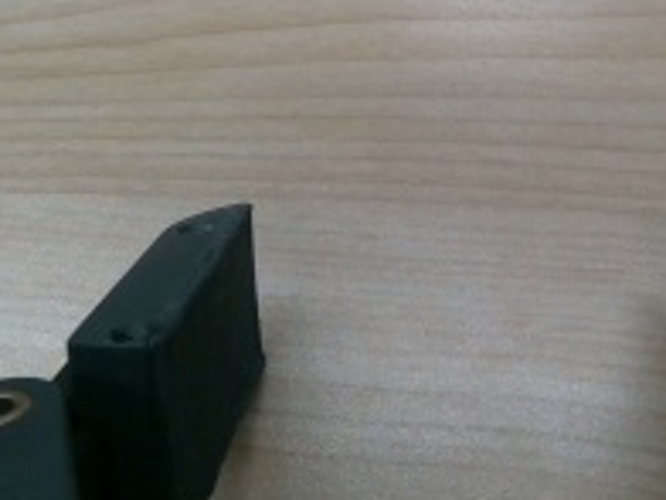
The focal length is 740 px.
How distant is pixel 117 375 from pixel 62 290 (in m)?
0.056

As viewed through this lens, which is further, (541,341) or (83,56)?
(83,56)

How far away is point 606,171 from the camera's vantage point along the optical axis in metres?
0.118

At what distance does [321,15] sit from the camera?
139 millimetres

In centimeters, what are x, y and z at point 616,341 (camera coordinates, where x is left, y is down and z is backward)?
(-4.1, 1.3, -10.4)

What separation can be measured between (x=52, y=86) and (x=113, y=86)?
1.1 centimetres

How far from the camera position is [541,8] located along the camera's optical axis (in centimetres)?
13.6

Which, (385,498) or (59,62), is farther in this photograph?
(59,62)

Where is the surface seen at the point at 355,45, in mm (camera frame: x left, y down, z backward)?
(-4, -38, -135)

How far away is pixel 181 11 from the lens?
5.64 inches

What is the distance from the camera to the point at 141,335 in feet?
0.219

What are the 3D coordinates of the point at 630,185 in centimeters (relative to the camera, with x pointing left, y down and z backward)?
(-4.9, -1.0, -11.6)

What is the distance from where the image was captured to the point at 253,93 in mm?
132

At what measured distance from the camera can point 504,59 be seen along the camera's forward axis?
131 millimetres

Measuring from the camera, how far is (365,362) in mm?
107

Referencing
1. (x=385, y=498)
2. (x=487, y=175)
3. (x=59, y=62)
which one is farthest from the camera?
(x=59, y=62)

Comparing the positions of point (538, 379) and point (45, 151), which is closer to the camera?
point (538, 379)

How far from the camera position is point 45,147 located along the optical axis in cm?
13.1

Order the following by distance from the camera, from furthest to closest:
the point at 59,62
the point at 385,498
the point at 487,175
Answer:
the point at 59,62
the point at 487,175
the point at 385,498

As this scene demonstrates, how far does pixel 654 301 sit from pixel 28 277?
3.75 inches

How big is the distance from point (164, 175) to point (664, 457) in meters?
0.088
